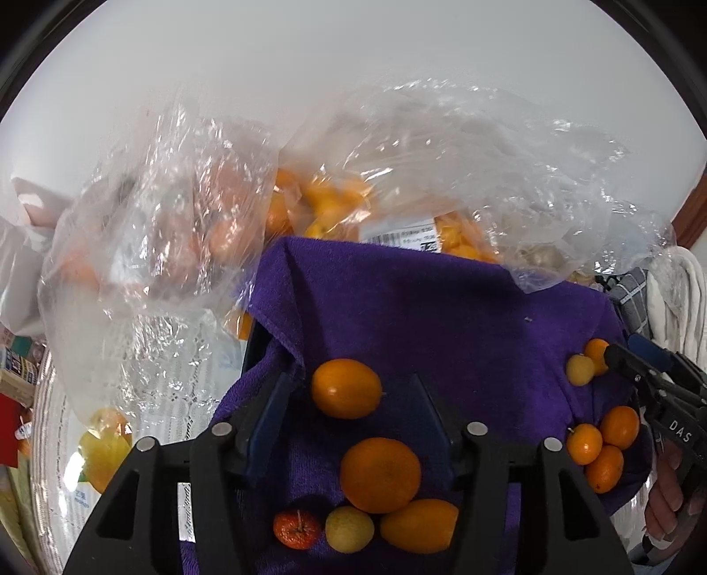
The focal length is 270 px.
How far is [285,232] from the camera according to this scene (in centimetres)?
17.1

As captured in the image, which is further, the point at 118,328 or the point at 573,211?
the point at 573,211

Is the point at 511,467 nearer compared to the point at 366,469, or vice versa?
the point at 511,467

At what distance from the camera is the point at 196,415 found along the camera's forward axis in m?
0.132

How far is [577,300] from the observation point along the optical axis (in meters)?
0.187

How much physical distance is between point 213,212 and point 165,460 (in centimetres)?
13.8

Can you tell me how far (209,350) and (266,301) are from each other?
0.056 metres

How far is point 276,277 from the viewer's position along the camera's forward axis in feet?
0.485

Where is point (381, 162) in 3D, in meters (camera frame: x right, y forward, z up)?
(0.022, 0.174, 0.103)

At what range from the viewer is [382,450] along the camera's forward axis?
110 millimetres

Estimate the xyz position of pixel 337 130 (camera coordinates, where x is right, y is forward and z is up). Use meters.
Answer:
(-0.010, 0.180, 0.137)

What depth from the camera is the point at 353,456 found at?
11.1cm

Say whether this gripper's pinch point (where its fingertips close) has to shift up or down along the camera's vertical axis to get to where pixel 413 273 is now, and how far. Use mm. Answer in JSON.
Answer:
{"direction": "up", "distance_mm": 57}

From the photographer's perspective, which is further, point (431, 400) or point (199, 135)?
point (199, 135)

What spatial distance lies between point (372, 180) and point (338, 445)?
16.5 cm

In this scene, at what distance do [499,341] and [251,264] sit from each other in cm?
18.0

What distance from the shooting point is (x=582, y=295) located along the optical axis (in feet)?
0.610

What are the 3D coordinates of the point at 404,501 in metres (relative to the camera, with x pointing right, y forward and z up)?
(0.025, 0.101, -0.091)

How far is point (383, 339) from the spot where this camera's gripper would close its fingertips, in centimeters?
4.8

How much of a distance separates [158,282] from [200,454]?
12.9cm

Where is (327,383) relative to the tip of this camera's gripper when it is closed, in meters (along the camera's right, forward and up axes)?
(-0.010, -0.005, -0.001)

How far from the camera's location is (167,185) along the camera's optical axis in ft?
0.429

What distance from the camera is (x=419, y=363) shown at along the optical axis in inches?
6.48

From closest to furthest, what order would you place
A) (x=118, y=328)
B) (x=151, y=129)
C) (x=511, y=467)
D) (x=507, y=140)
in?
(x=511, y=467) → (x=151, y=129) → (x=118, y=328) → (x=507, y=140)

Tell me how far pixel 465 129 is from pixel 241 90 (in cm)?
18.9

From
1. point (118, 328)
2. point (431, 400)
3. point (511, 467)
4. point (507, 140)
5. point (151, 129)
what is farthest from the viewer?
point (507, 140)

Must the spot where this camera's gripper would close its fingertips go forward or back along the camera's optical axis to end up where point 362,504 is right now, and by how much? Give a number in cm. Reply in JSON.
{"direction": "back", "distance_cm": 3.1}
